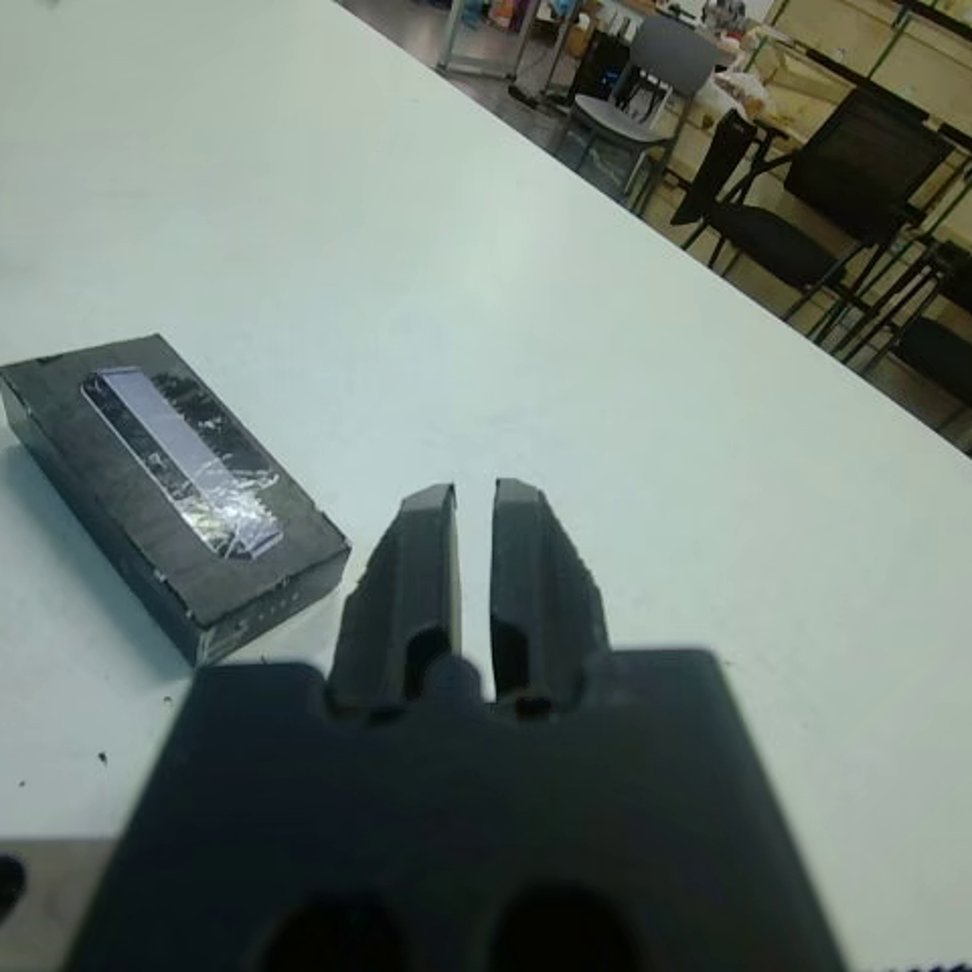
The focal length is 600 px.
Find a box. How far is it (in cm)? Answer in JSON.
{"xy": [223, 547], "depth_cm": 17.7}
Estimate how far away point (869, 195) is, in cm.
206.5
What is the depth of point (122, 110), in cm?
39.2
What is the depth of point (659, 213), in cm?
253.5
